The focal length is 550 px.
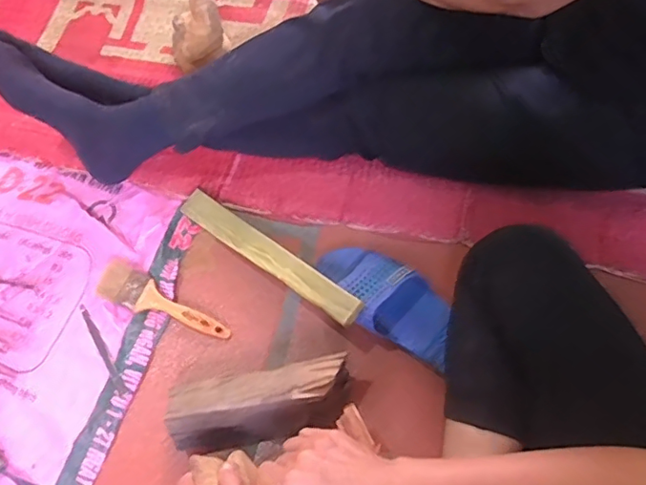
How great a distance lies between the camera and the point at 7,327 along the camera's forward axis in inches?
26.70

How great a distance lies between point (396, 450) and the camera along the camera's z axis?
23.43 inches

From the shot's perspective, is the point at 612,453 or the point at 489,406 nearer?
the point at 612,453

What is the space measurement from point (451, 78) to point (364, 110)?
111 mm

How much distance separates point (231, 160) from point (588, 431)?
548mm

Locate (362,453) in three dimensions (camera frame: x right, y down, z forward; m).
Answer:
(0.034, 0.185, 0.479)

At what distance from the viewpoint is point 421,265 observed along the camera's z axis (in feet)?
2.25

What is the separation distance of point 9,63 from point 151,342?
366mm

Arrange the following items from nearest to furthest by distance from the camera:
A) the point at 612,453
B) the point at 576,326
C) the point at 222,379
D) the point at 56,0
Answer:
the point at 612,453 → the point at 576,326 → the point at 222,379 → the point at 56,0

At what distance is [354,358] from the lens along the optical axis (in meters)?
0.64

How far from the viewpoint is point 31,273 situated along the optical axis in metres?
0.71

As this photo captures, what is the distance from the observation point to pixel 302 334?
0.66m

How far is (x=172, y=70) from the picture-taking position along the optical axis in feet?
2.86

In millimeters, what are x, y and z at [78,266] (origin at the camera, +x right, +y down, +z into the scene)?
(-317, 32, 710)

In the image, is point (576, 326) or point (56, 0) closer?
point (576, 326)

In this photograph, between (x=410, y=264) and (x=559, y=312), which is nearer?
(x=559, y=312)

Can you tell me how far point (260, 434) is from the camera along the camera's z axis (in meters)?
0.59

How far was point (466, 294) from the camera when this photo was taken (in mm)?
560

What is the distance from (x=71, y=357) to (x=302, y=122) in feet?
1.34

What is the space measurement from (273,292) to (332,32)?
0.32m

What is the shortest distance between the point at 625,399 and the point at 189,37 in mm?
734

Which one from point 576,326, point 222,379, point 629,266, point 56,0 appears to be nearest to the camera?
point 576,326

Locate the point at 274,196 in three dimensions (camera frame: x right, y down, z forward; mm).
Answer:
(-67, -64, 754)
